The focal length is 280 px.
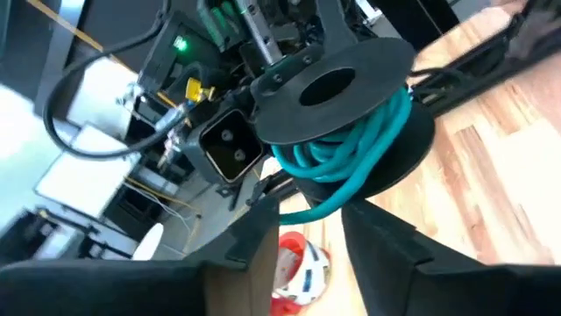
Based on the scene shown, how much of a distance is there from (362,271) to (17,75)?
464.8 cm

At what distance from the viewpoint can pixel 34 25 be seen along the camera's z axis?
3.052 metres

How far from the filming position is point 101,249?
119.84 inches

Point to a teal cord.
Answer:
[351,158]

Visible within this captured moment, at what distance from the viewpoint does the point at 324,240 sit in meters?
0.429

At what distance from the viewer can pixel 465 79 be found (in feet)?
1.185

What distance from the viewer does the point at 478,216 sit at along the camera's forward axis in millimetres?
282

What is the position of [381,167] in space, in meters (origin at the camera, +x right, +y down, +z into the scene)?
(0.040, 0.002, 0.114)

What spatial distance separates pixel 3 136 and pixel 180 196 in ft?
7.709

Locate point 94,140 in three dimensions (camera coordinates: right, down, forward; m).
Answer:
(-2.718, -0.290, 4.050)

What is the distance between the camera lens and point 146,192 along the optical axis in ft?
13.849

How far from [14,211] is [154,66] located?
3997 mm

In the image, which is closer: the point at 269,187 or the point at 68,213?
the point at 269,187

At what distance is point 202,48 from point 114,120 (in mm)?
4546

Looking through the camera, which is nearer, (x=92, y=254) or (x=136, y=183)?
(x=92, y=254)

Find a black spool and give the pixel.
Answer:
(337,96)

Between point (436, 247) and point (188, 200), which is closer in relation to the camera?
point (436, 247)

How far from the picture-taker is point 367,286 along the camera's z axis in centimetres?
8.3

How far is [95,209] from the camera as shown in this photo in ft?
11.955
